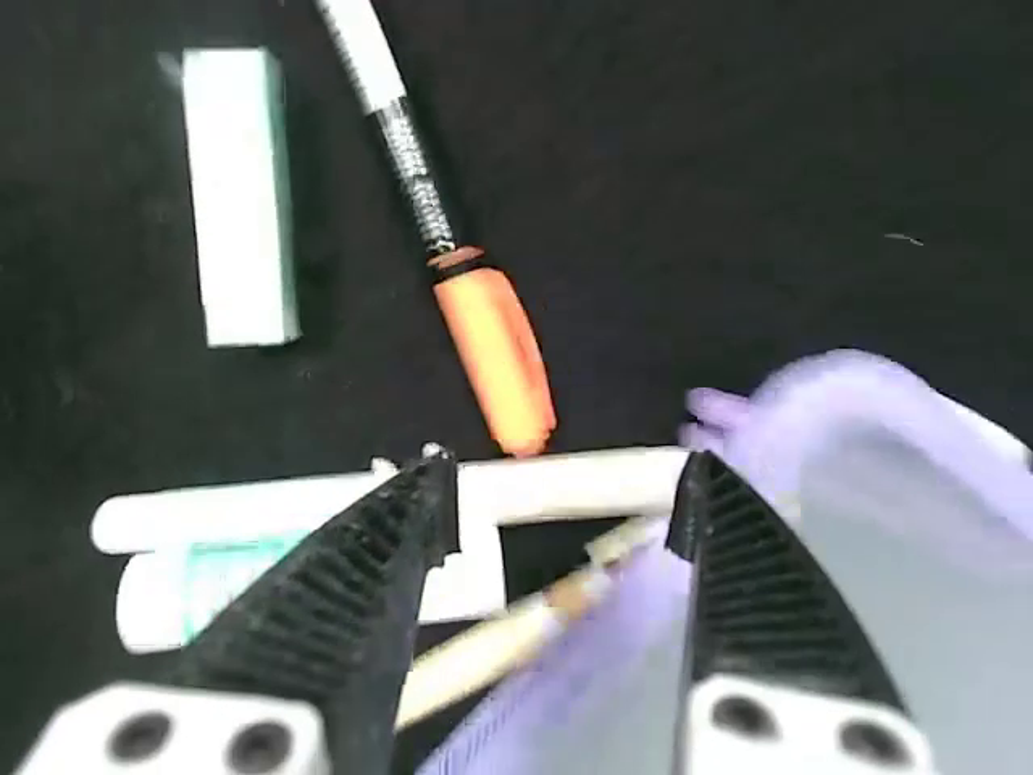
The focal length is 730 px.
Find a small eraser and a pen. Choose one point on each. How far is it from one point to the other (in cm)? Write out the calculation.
Small eraser: pixel (231, 84), depth ≈ 16.5 cm
Pen: pixel (486, 318), depth ≈ 17.5 cm
Offset across the image ≈ 7.7 cm
Depth offset = 17.5 - 16.5 = 1.0 cm
Total distance = √(offset across the image² + depth offset²) = √(7.7² + 1.0²) = 7.8 cm
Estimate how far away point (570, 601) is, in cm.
18.2
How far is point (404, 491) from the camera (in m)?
0.125
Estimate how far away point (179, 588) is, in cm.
16.7
